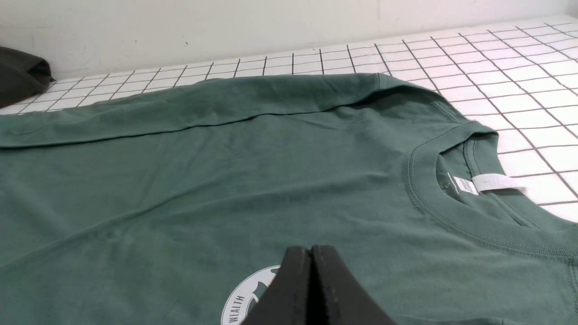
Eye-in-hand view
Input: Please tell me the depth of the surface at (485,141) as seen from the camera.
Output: 42.3 cm, roughly.
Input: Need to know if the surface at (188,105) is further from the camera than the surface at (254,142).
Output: Yes.
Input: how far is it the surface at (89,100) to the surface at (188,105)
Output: Straight line: 21.4 cm.
